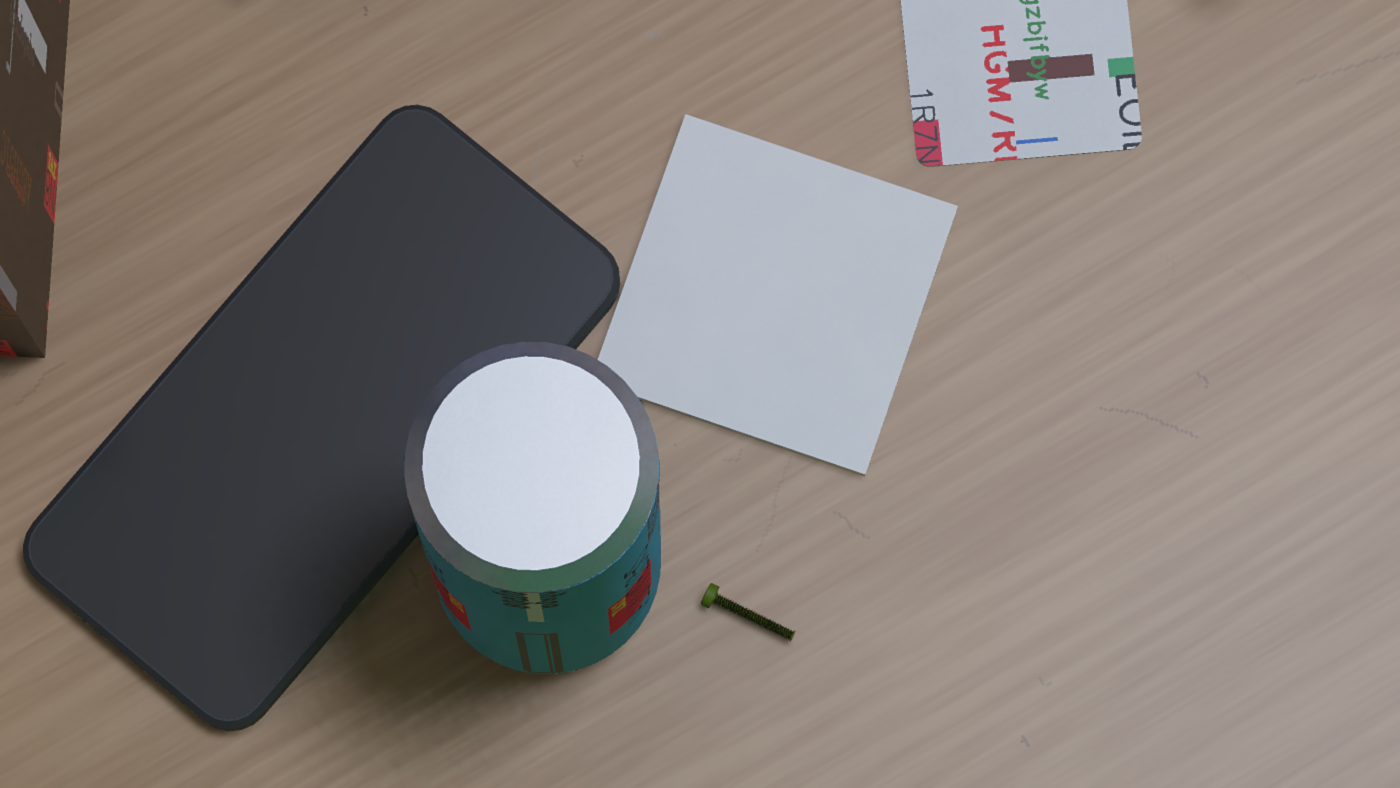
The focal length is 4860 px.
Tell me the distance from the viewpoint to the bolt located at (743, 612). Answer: 1.133 metres
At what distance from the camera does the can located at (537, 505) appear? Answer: 1.006 metres
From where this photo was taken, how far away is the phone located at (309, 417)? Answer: 1.137 metres
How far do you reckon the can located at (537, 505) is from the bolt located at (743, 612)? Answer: 0.138 metres
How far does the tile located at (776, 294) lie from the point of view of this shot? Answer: 1.149 metres
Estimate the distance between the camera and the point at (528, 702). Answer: 1.133 metres
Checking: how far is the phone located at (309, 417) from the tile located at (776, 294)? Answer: 0.114 metres
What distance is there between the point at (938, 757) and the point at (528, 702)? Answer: 0.096 metres
